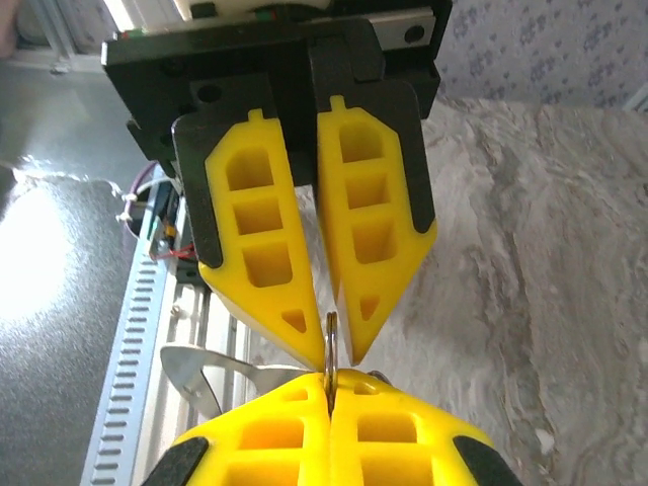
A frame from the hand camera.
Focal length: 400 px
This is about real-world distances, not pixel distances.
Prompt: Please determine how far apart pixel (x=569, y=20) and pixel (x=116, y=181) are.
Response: 717 millimeters

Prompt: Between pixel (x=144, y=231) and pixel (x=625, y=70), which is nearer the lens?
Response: pixel (x=144, y=231)

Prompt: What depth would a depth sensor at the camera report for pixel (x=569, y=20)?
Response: 623 millimeters

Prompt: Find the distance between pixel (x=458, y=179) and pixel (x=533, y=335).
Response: 232 millimeters

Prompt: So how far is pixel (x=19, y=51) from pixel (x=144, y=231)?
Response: 401 millimeters

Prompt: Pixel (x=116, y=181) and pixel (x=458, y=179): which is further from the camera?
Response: pixel (x=458, y=179)

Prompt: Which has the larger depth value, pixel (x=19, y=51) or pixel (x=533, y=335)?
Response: pixel (x=19, y=51)

